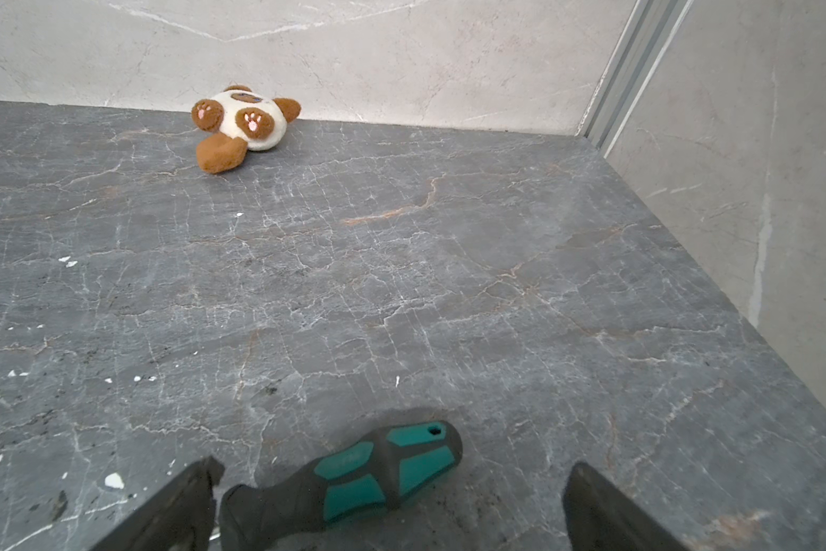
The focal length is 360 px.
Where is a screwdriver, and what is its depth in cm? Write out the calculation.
Position in the image: (358, 482)
Edge pixels: (221, 535), (461, 438)
Apparent size = √((461 - 221)² + (535 - 438)²) = 259 px
True size ≈ 9.9 cm
Depth = focal length · true size / apparent size = 360 · 9.9 / 259 = 13.8 cm
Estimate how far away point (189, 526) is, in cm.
8.2
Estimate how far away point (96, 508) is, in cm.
14.7
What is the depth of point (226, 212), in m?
0.279
